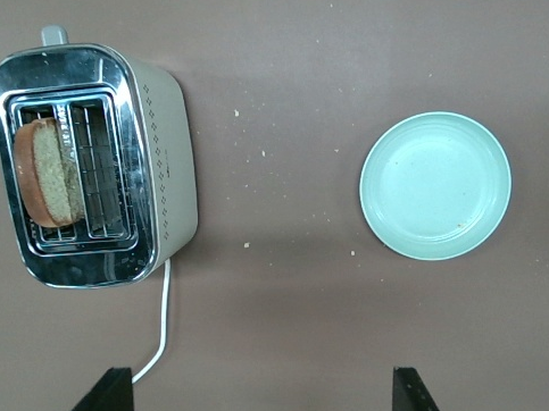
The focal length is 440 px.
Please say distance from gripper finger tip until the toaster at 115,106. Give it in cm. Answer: 34.9 centimetres.
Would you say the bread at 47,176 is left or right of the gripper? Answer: Left.
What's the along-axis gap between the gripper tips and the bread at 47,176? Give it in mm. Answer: 254 millimetres.
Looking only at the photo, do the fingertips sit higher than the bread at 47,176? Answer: No.
